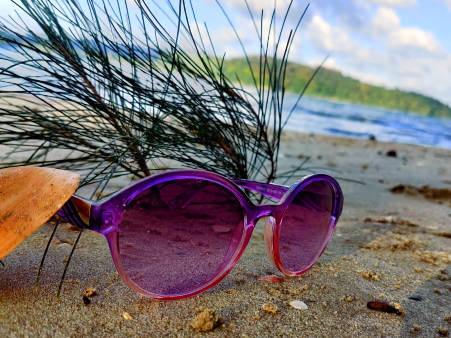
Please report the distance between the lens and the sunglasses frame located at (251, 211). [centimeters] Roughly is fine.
21
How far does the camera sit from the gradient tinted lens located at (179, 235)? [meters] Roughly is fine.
0.23
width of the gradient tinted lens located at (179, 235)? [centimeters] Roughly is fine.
6
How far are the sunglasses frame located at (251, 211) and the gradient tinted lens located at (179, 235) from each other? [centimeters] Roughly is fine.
4
